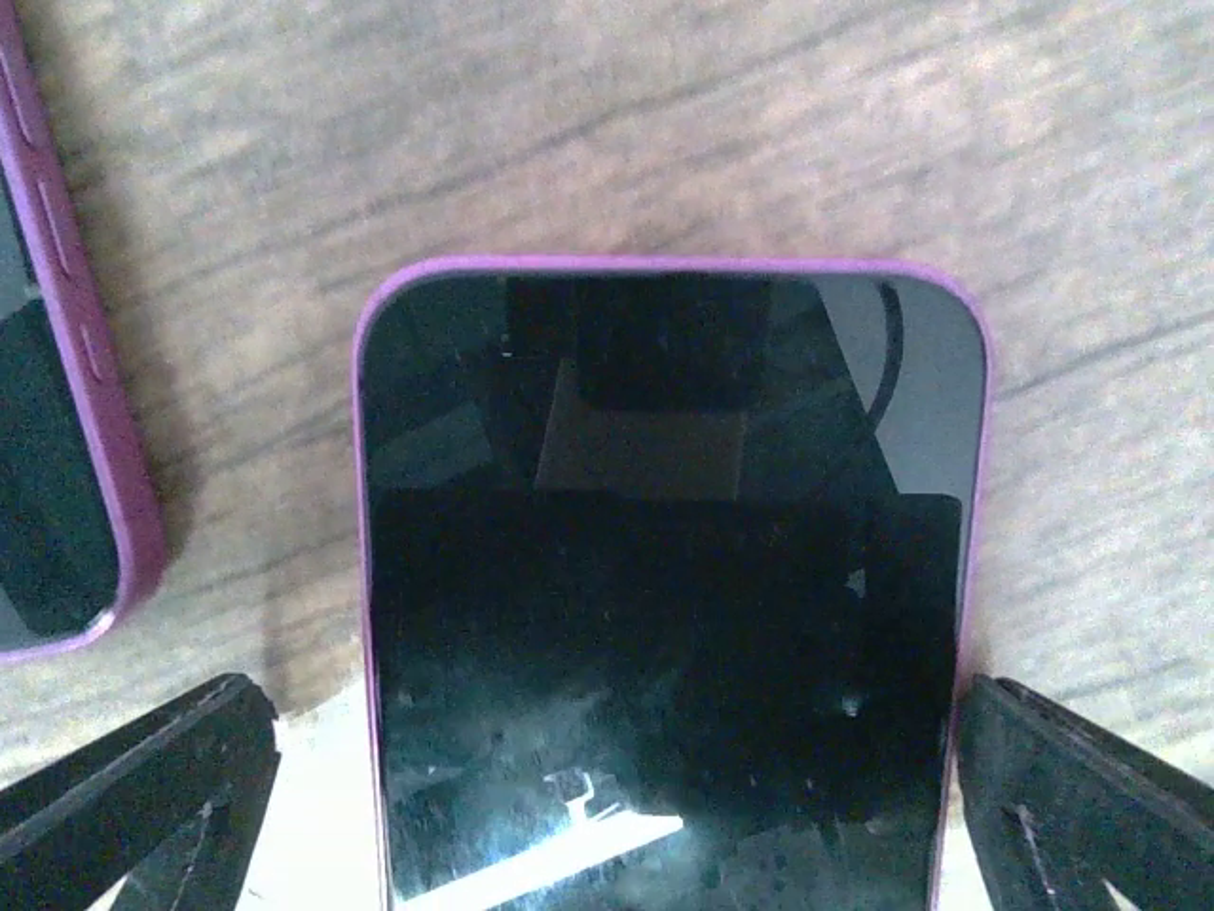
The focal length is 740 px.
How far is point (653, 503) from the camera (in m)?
0.09
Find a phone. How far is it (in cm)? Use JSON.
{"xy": [668, 488], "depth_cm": 8.6}
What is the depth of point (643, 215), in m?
0.09
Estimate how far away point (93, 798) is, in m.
0.06
